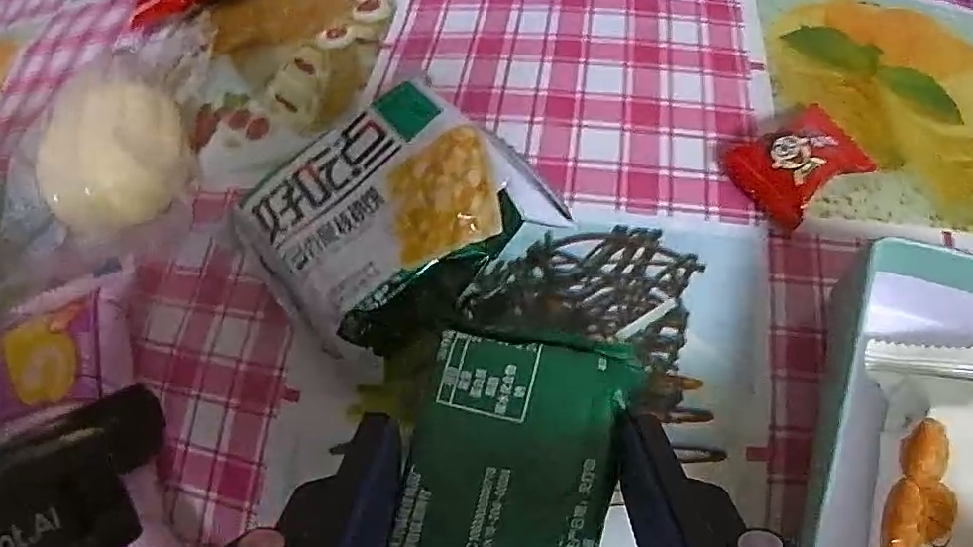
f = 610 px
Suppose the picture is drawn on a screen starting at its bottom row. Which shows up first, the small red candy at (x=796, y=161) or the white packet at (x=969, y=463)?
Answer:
the white packet
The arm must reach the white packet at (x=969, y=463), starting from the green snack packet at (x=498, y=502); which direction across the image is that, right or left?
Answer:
right
